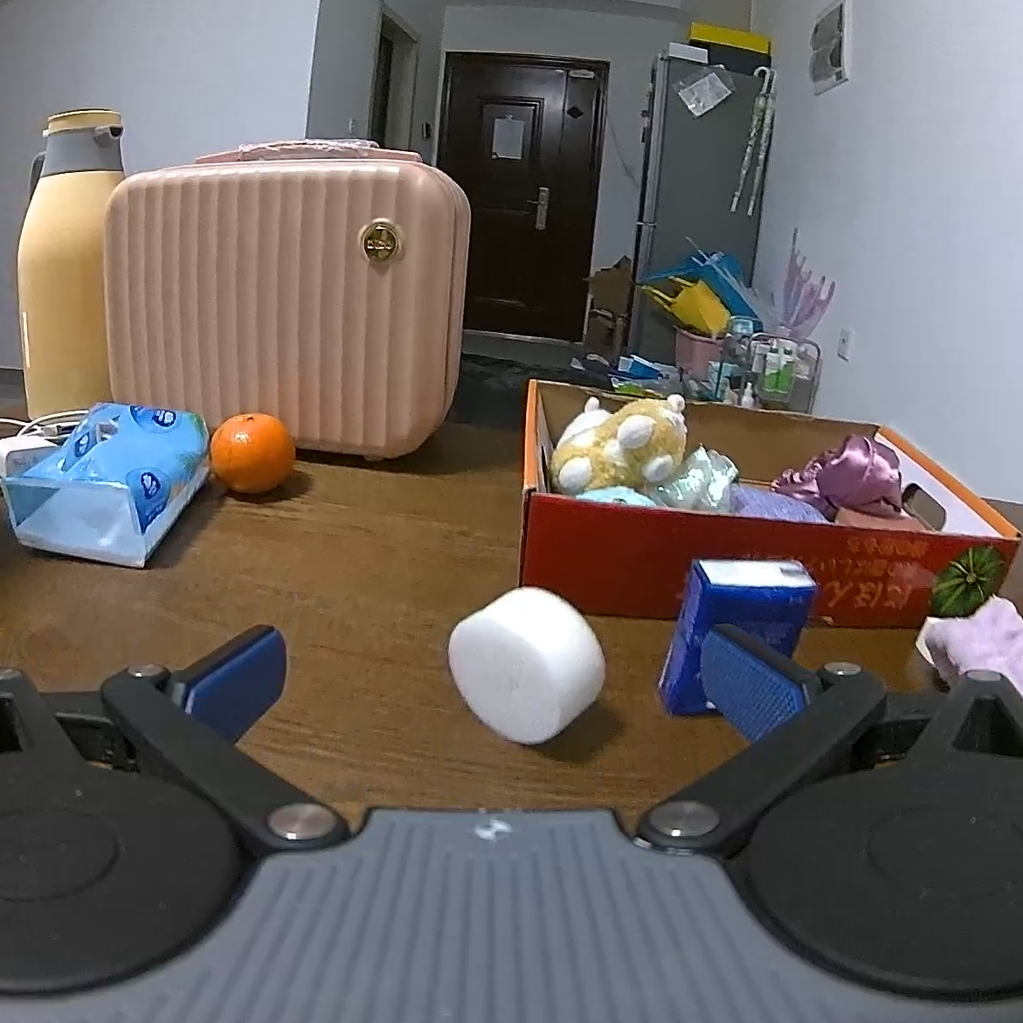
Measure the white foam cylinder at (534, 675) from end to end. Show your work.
Physical span ~ 5.8 cm
Opposite edges: (490, 603), (566, 727)
Span in the image = sqrt((566 - 490)**2 + (727 - 603)**2) = 145 px
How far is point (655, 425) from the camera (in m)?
0.410
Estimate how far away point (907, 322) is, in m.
1.330
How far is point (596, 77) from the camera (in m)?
4.007
